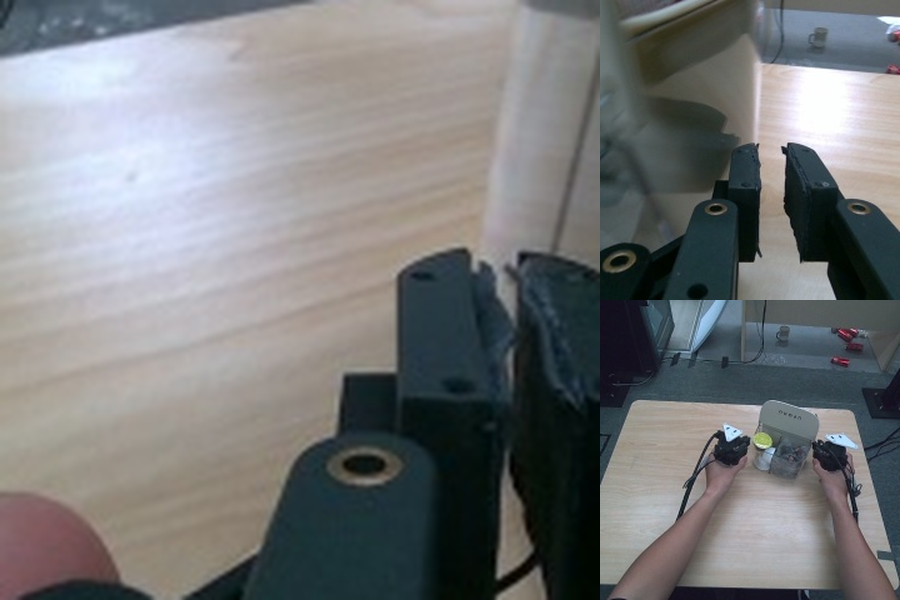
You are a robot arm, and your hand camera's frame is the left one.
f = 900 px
What depth does the camera see the point at <213, 6> at? Answer: 1644 mm
Quick check: how far is the point at <105, 412> from the point at <100, 105>? Answer: 116 mm
Distance of the point at <200, 267> from the lens? Answer: 229 mm
